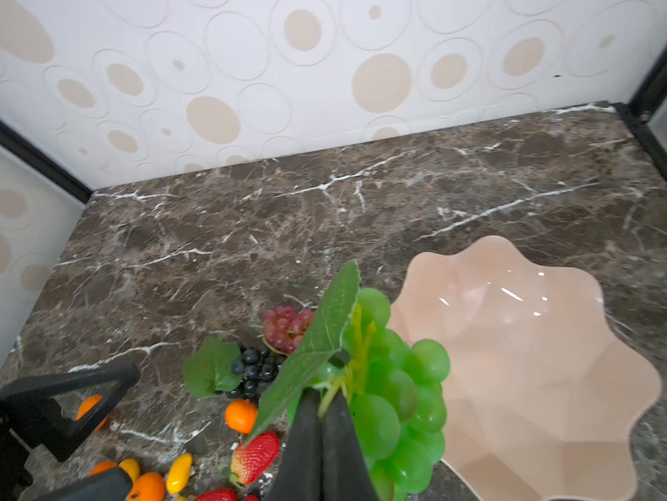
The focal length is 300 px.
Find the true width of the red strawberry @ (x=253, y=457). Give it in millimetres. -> Around 37 mm
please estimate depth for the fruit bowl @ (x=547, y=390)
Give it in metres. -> Around 0.32 m
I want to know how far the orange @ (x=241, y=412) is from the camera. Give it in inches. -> Around 15 in
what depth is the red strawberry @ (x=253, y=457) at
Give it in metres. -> Around 0.35 m
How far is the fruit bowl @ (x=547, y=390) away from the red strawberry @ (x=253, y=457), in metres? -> Around 0.34 m
